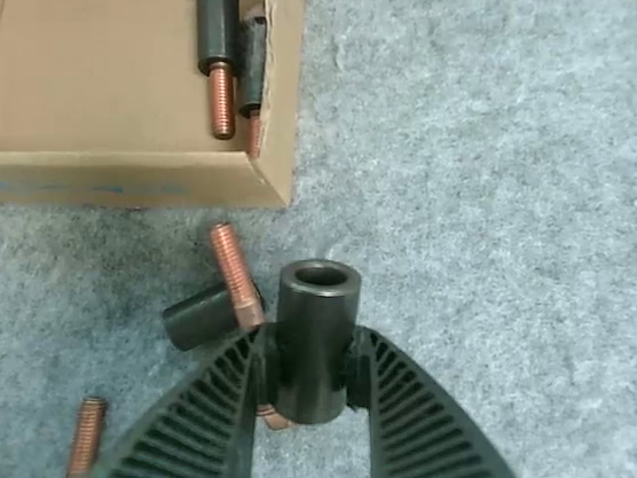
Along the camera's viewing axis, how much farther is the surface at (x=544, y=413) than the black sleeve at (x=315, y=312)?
2.3 inches
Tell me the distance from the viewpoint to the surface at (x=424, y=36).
8.4 inches
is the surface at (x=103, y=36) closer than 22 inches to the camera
yes
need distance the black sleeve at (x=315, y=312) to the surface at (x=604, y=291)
4.7 inches
